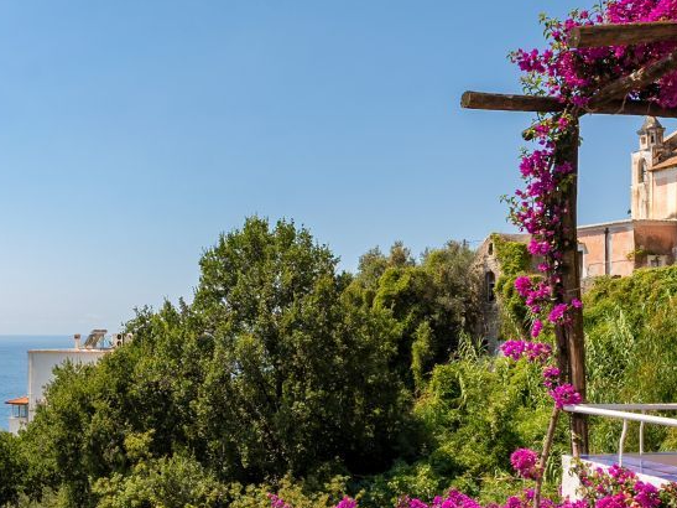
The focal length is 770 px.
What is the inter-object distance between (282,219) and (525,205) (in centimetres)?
1459

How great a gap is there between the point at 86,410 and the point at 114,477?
8.39 ft

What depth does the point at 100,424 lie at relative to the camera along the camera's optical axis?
17319 millimetres

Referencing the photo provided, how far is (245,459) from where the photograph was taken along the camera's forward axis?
659 inches

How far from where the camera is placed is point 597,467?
405 centimetres

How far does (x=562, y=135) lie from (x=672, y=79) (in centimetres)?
63

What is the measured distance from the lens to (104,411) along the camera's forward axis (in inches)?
692

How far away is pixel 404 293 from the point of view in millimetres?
26688

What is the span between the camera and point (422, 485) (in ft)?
53.1

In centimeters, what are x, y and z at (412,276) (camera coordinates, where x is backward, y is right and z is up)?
(-2678, 236, -82)

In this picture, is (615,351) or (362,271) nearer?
(615,351)

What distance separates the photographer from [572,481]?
4250mm

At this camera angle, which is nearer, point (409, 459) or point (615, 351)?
point (615, 351)

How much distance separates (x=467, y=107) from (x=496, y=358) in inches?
667

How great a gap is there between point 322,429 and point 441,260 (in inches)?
444

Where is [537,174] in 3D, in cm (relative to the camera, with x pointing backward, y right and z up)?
(-450, 107, 43)

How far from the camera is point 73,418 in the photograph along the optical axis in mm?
18113

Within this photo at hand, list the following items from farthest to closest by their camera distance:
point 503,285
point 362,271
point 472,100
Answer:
point 362,271 → point 503,285 → point 472,100

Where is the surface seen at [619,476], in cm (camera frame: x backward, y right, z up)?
(-397, 133, -109)

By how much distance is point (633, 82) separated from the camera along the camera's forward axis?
429cm

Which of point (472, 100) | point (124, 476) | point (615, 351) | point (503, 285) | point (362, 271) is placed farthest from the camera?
point (362, 271)

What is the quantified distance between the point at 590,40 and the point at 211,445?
1463cm

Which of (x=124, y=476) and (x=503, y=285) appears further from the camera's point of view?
(x=503, y=285)
